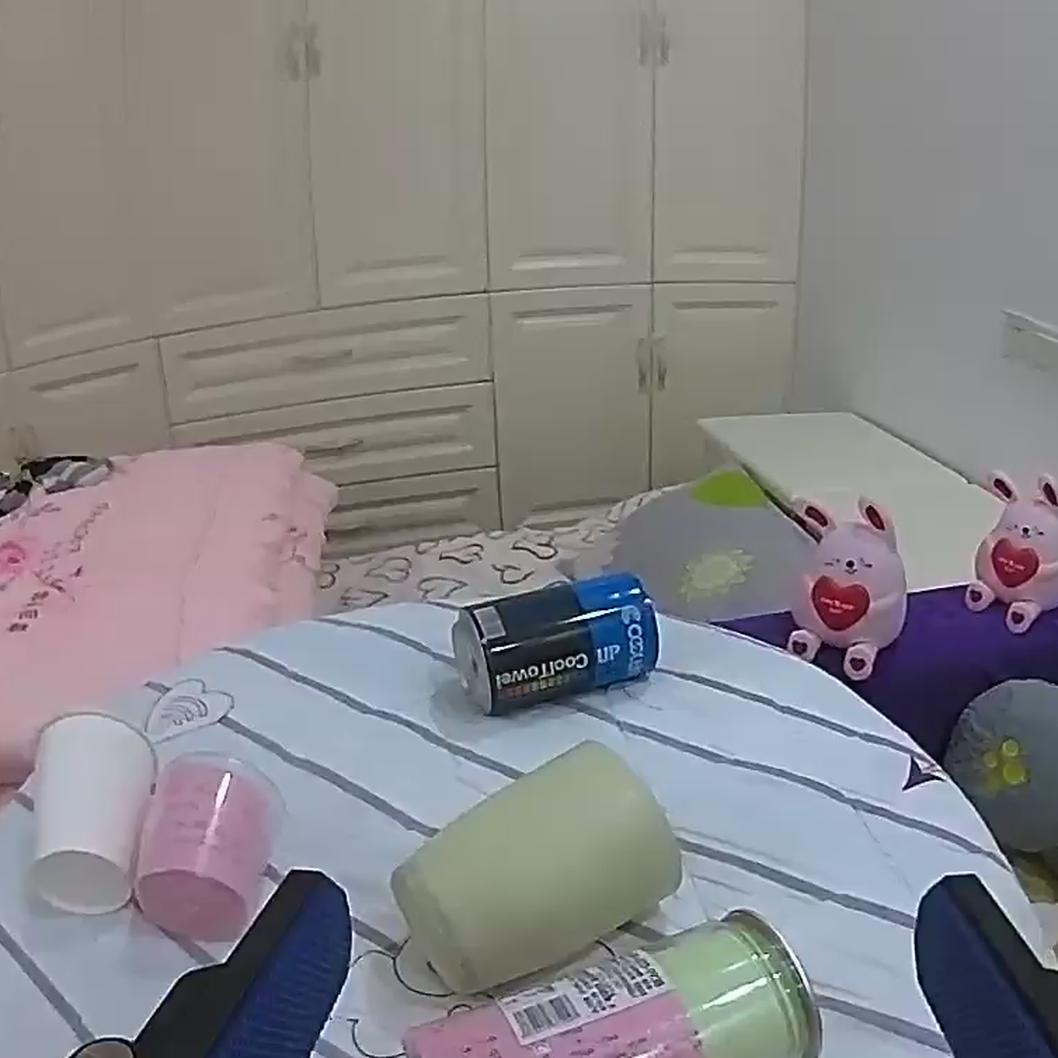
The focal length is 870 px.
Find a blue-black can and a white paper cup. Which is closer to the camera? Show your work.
Blue-black can: pixel (546, 644), depth: about 48.5 cm
White paper cup: pixel (94, 765), depth: about 36.6 cm
Compare the depths: 36.6 < 48.5
Answer: white paper cup
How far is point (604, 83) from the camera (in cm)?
167.8
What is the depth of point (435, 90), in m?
1.587
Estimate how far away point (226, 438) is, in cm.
183.1
